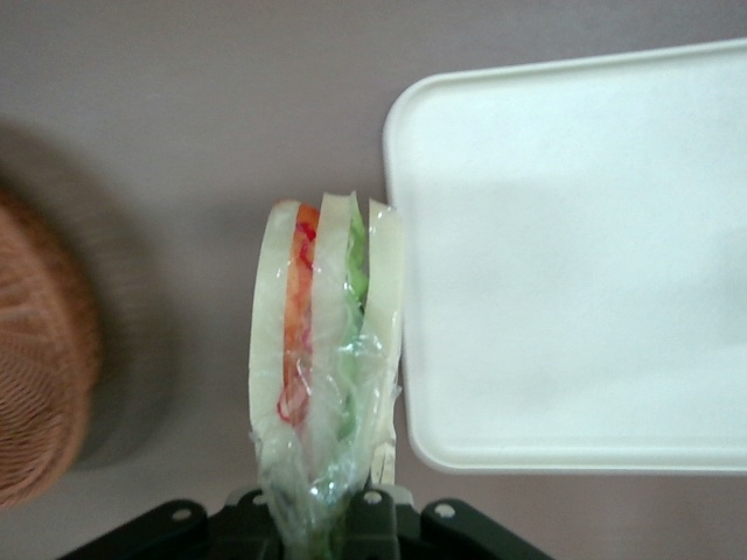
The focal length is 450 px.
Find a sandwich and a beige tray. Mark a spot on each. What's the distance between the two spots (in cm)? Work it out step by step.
Sandwich: at (328, 340), depth ≈ 13.6 cm
Beige tray: at (584, 268), depth ≈ 28.0 cm
Offset in the image plane ≈ 14.6 cm
Depth offset = 28.0 - 13.6 = 14.4 cm
Total distance = √(offset in the image plane² + depth offset²) = √(14.6² + 14.4²) = 20.5 cm
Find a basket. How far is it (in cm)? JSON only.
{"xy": [36, 372], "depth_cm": 32.8}
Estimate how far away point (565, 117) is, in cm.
25.7
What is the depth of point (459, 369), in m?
0.311
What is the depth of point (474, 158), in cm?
27.0
